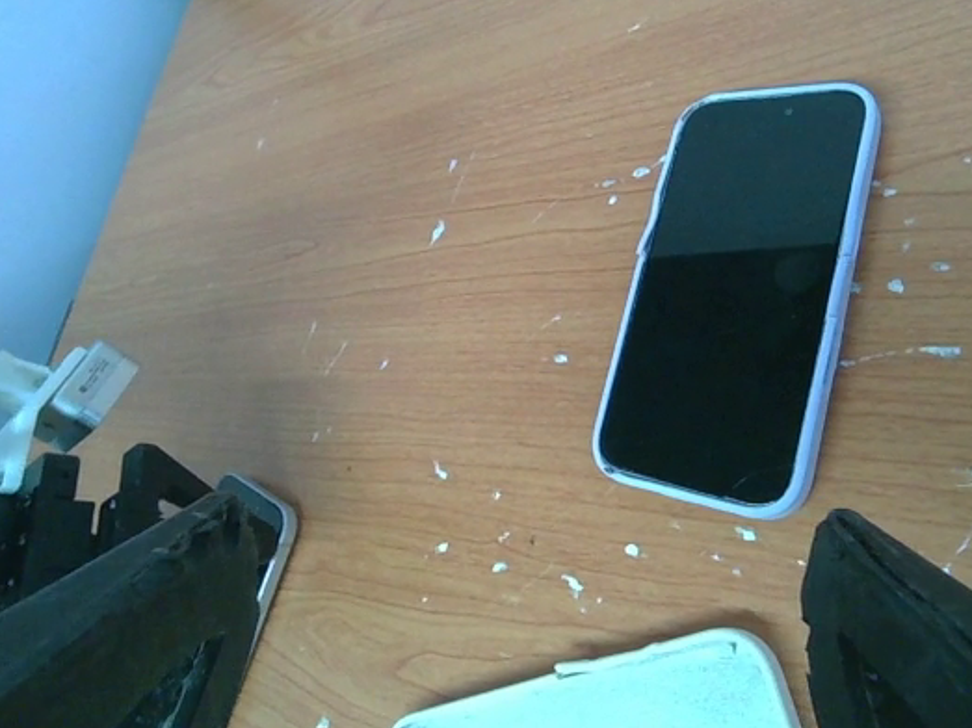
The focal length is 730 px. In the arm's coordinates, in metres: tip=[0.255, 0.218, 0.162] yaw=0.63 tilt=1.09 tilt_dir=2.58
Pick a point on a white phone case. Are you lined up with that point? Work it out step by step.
White phone case: pixel (794, 496)
Where the gripper would land if lowered vertically: (844, 602)
Offset right in the picture ≈ -0.005 m
Offset up in the picture ≈ 0.029 m
Picture right, in the arm's axes = (cos(yaw), sin(yaw)) = (cos(0.63), sin(0.63)) = (0.808, 0.589)
Picture up, in the arm's axes = (-sin(yaw), cos(yaw)) = (-0.589, 0.808)
Move = offset right · picture right + offset up · picture up = -0.005 · (0.808, 0.589) + 0.029 · (-0.589, 0.808) = (-0.021, 0.020) m
New position = tip + move = (0.255, 0.218) + (-0.021, 0.020) = (0.234, 0.238) m
Distance to move = √((-0.021)² + 0.020²) = 0.029 m
Lined up (within 0.02 m)? 0.029 ≥ 0.02, so no
